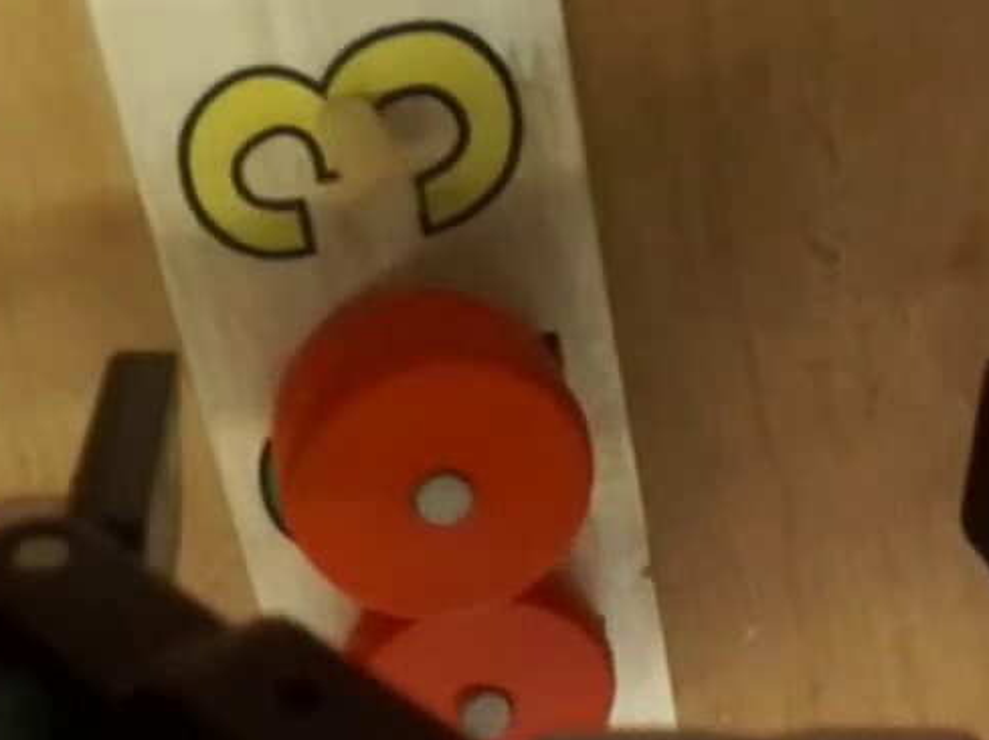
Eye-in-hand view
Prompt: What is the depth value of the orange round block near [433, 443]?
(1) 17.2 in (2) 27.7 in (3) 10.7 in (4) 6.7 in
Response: 4

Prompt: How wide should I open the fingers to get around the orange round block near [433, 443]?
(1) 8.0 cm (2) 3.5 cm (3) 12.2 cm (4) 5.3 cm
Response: 2

